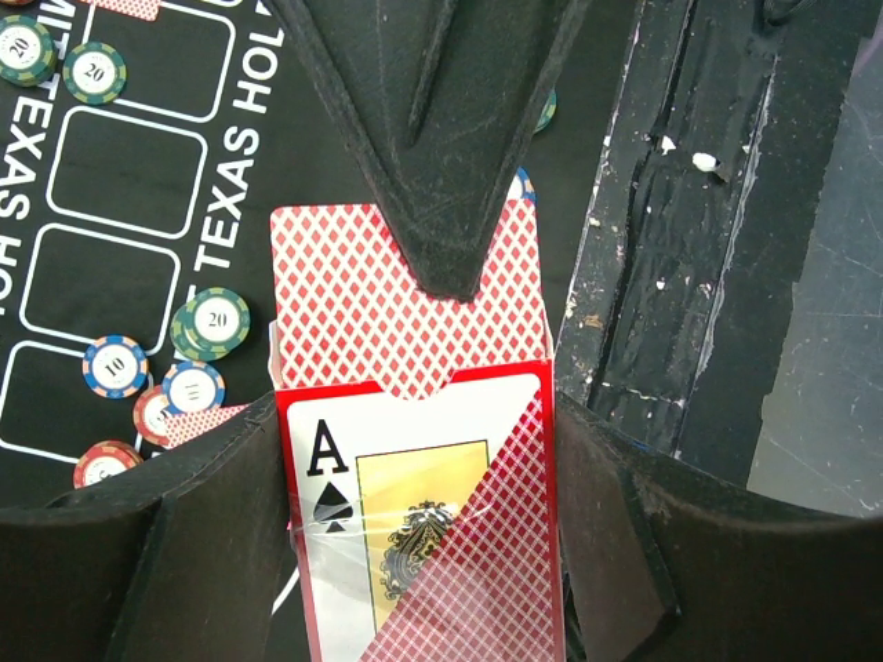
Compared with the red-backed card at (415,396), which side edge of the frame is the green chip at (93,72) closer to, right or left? left
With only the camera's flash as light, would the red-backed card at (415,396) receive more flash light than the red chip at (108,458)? yes
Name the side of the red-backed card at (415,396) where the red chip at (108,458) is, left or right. left
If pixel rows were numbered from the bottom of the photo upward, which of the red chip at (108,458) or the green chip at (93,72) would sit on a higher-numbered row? the green chip
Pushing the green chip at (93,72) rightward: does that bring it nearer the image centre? yes
